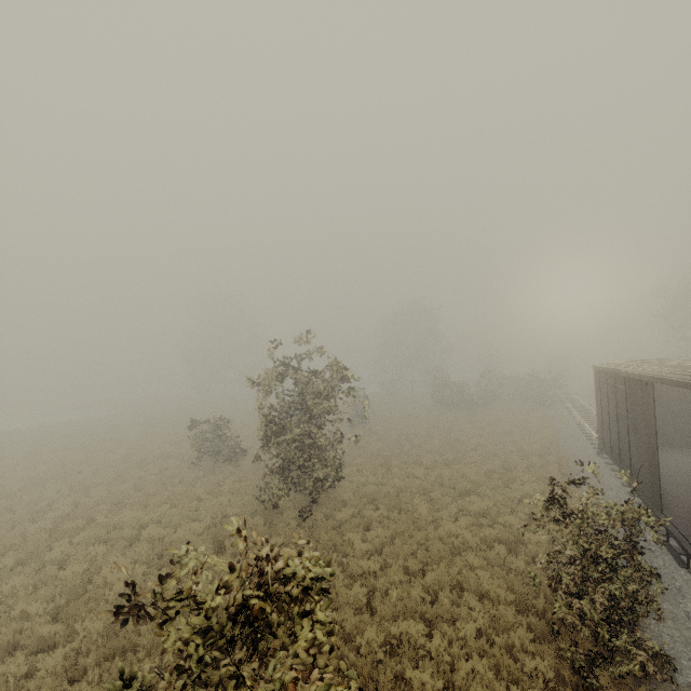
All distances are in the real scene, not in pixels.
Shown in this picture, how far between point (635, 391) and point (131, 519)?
56.3 ft

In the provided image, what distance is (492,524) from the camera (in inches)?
479

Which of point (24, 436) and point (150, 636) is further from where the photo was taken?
point (24, 436)

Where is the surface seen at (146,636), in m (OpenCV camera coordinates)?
(-4.35, 6.35, 7.54)

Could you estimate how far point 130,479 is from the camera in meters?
17.0

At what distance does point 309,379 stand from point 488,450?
1465cm

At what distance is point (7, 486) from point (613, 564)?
23.7 metres

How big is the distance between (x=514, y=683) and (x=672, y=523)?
5.47 metres

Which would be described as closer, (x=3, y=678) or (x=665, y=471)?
(x=3, y=678)

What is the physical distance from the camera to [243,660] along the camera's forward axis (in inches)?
166

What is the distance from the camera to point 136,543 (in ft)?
37.0

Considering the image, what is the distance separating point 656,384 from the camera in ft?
48.8

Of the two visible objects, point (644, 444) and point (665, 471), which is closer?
point (644, 444)

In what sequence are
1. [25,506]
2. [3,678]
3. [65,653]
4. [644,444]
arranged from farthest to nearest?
1. [25,506]
2. [644,444]
3. [65,653]
4. [3,678]

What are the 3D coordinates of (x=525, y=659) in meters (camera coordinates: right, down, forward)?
(3.47, 6.05, 6.67)

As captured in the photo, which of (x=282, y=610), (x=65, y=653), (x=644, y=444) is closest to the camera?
(x=282, y=610)

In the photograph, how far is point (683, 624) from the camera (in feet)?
22.9

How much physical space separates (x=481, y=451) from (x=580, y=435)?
25.4 ft

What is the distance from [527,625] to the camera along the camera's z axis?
7.65 meters
